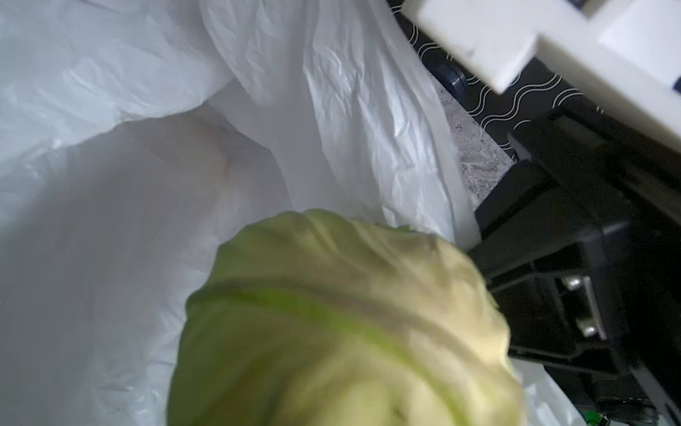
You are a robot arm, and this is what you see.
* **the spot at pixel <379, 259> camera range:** 7.6 centimeters
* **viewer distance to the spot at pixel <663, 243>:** 9.3 centimeters
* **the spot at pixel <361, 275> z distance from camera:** 7.3 centimeters
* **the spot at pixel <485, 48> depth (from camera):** 7.8 centimeters
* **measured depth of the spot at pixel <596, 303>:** 10.3 centimeters
